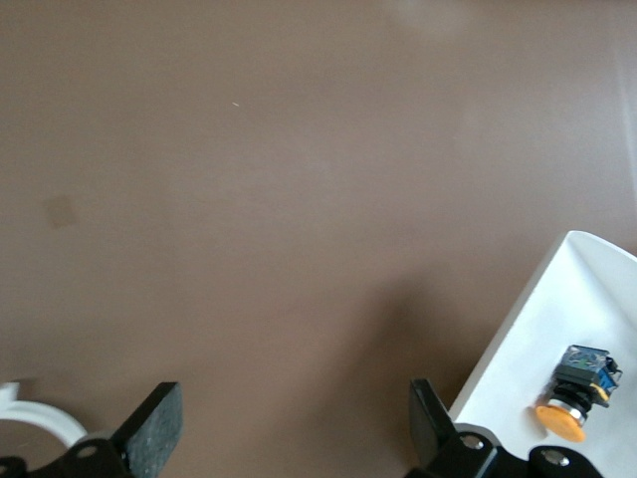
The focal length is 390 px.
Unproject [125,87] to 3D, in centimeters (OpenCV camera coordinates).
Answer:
(-20.6, -16.4, 40.2)

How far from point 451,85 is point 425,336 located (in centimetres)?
37.1

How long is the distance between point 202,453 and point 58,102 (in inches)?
15.73

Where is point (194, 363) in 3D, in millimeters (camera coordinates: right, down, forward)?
(-141, 134, 426)

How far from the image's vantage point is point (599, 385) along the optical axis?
324 millimetres

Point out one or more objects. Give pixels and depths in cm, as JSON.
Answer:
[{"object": "button", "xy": [577, 393], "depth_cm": 32.5}, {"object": "drawer", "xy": [537, 340], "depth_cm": 34.4}]

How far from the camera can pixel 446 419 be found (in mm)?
118

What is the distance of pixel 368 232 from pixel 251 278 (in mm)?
167

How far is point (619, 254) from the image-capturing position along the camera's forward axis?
1.153 ft

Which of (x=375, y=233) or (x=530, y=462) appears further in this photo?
(x=375, y=233)

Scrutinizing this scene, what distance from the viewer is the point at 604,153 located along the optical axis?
713 mm

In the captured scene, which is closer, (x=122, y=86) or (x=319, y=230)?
(x=122, y=86)

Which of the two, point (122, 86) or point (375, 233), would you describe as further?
point (375, 233)

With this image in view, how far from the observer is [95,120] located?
39.0 cm

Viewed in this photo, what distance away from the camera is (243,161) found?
450mm

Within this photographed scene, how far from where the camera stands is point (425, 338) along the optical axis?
548mm

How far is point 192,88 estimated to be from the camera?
1.404 ft

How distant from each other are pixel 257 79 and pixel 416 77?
234mm
